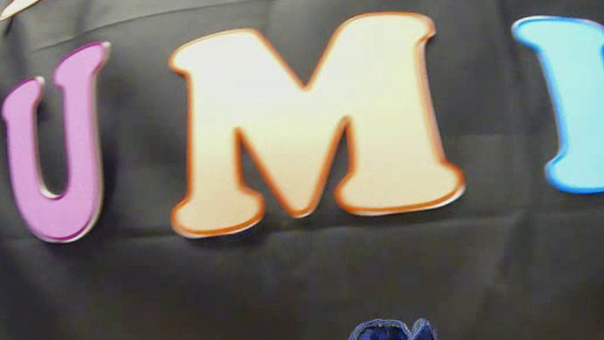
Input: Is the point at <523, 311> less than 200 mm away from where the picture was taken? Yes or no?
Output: No.
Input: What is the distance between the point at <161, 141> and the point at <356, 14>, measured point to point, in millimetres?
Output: 310 mm.
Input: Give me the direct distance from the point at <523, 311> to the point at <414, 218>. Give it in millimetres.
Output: 219 mm.
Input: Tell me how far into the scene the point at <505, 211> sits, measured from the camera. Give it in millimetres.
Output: 405 mm.
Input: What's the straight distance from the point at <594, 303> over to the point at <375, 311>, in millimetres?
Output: 335 mm.
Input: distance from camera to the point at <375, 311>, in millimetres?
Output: 435 mm.
